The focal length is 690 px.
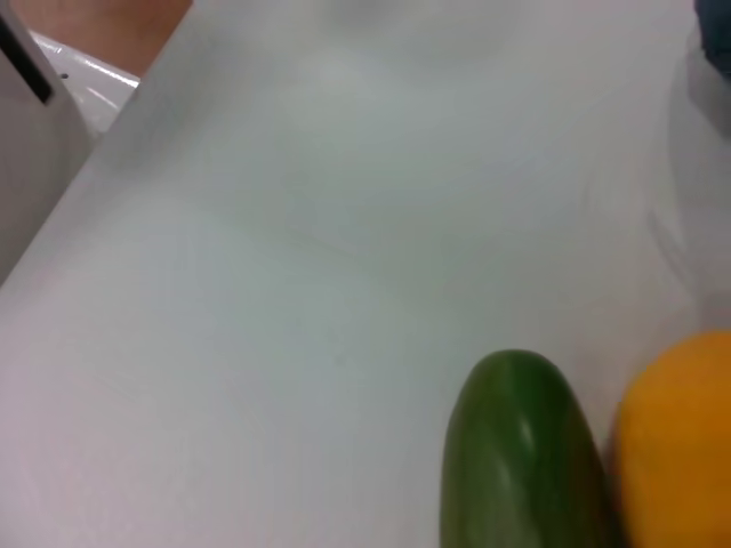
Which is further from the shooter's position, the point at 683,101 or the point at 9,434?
the point at 683,101

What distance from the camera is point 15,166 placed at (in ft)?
2.010

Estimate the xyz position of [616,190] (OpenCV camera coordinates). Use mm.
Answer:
(83, -29, 237)

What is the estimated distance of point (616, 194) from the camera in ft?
0.775

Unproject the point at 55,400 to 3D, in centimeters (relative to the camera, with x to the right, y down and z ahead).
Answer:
(-9.4, 3.7, 20.6)

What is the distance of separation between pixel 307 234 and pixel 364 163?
3.1 cm

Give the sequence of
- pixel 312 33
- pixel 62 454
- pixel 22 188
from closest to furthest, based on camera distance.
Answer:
pixel 62 454
pixel 312 33
pixel 22 188

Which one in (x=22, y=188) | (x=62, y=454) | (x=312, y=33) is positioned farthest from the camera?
(x=22, y=188)

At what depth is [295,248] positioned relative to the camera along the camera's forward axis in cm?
22.3

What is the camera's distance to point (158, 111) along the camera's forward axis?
0.759 feet

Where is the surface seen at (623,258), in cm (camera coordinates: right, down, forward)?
(8.3, -0.6, 23.0)

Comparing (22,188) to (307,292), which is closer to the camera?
(307,292)

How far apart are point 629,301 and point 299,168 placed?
0.383 ft

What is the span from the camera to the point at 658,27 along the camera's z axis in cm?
25.4

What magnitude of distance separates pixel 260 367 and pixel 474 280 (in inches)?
2.89

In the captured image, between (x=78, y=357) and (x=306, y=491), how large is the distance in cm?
7.9

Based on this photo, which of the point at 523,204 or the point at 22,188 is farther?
the point at 22,188

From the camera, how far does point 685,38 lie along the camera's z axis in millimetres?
254

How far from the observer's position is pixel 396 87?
0.240 m

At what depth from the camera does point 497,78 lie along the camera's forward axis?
0.801 feet

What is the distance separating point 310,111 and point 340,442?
4.33 inches

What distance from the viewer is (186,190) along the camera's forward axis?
0.225 meters

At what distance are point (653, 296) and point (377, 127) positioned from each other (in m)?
0.107
